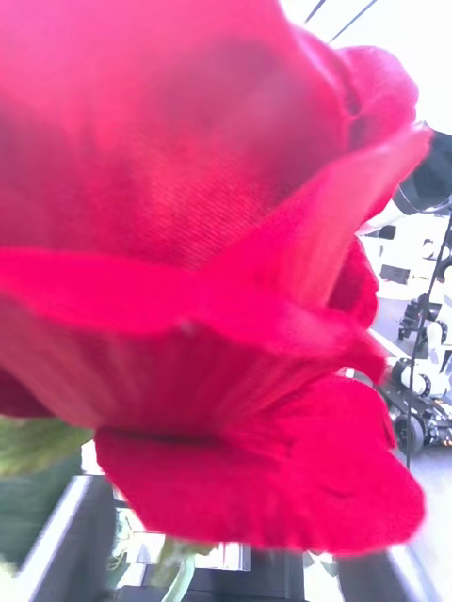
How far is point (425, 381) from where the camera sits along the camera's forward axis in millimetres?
2218

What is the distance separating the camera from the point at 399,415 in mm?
2128

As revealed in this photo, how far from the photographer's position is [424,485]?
1.746 metres

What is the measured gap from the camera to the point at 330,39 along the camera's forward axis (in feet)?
11.157

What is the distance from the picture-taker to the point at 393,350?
3.128 m

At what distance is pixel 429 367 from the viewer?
2.293 m

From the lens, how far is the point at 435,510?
5.278ft
